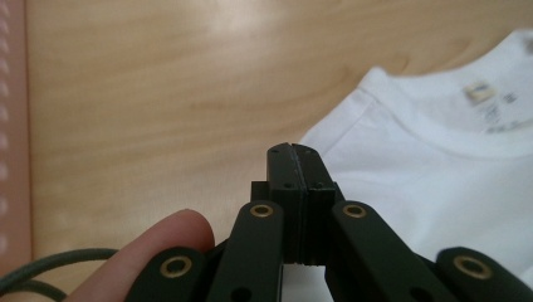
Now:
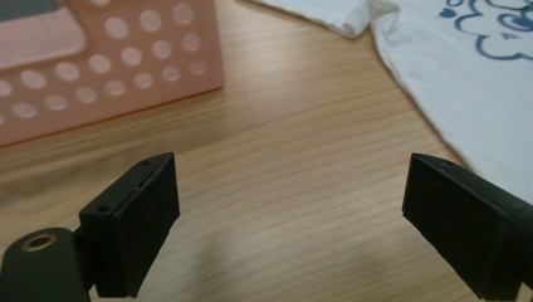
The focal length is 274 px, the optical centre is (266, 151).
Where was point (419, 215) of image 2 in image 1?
on the gripper
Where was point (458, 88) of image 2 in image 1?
hidden
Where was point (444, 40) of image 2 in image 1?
[370, 171]
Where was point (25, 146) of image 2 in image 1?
out of view
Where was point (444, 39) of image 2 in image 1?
[370, 169]
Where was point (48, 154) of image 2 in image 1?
out of view
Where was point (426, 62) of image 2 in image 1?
hidden
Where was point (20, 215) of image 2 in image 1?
out of view
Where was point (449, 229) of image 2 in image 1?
on the gripper
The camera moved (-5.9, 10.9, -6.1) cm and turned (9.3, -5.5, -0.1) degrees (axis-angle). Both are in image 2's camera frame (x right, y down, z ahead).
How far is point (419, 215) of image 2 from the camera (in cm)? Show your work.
In image 1: it moves with the camera, so can't triangulate
Estimated depth ≈ 8.5 cm
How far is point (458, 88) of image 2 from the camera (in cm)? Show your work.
In image 1: hidden, so can't triangulate
Estimated depth ≈ 16.3 cm
